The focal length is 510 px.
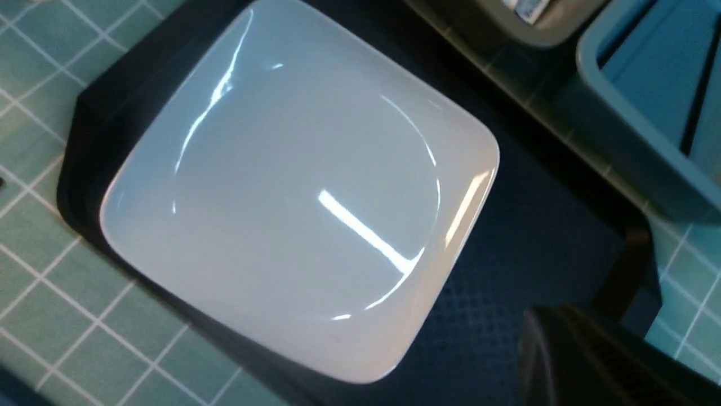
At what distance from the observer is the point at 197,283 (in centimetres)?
36.3

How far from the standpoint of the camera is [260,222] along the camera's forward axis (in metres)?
0.382

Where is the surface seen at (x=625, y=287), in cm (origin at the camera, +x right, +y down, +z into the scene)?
(20.6, 6.1, 41.6)

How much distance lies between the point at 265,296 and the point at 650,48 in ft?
1.389

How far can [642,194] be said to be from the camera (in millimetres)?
456

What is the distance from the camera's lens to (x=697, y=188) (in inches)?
14.65

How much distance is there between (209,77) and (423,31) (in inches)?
7.32

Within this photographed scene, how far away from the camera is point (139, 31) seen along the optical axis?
39.5 cm

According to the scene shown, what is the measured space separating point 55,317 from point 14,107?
6.03 inches

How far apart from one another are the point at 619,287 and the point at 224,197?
1.059 ft

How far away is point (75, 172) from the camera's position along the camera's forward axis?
354 millimetres

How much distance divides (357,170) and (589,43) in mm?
193

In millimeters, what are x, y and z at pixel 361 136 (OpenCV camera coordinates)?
(-7, -61, 411)

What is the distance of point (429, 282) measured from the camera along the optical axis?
392mm

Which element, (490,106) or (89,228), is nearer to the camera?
(89,228)

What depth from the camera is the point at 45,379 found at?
13.12 inches

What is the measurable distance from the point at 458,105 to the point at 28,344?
36.4cm

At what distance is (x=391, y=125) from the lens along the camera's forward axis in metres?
0.417

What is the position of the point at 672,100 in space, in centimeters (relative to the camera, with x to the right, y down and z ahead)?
(28.2, -10.5, 48.1)

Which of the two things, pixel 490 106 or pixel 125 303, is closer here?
pixel 125 303
